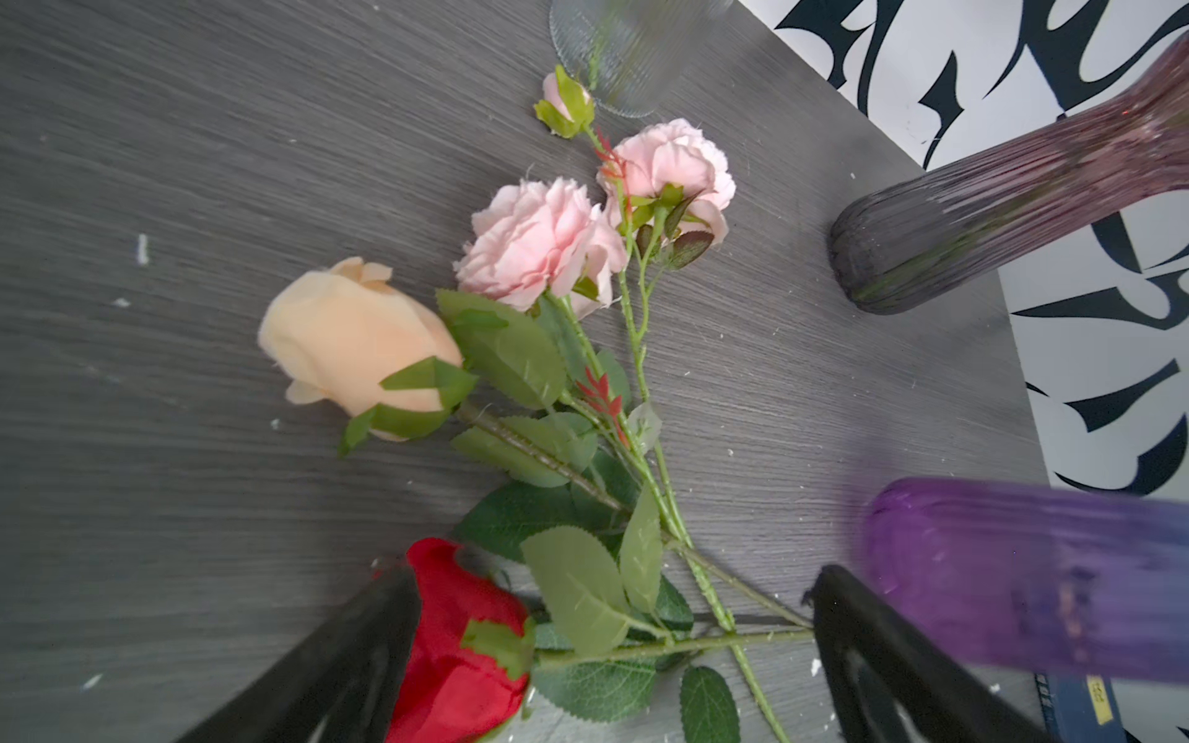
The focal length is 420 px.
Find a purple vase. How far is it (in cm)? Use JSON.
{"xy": [947, 225], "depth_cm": 31.8}
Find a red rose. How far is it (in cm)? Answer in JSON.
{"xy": [460, 695], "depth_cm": 11.9}
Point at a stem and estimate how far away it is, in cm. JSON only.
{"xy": [551, 659], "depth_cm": 15.2}
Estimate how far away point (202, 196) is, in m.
0.150
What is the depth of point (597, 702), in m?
0.176
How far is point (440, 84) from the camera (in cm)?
21.1
